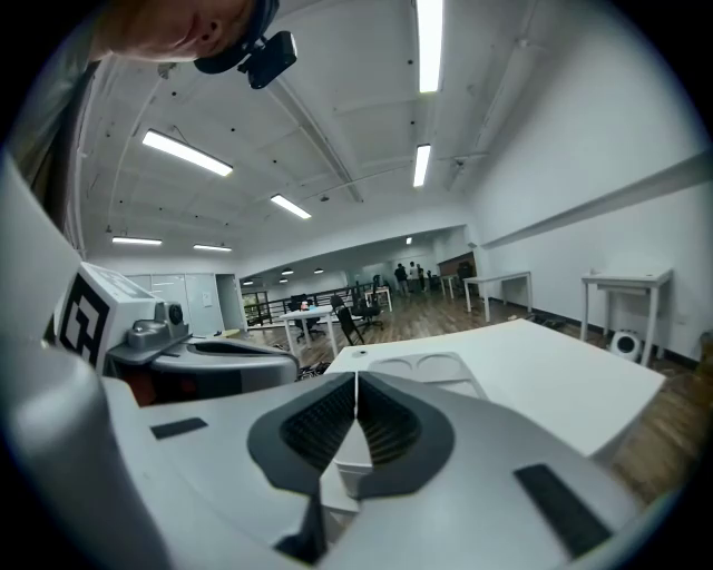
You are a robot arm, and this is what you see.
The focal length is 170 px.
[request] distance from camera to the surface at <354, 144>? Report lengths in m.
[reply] 2.36 metres
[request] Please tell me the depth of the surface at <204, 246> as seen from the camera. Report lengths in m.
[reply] 3.51 metres
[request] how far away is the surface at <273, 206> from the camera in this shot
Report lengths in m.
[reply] 3.93 metres
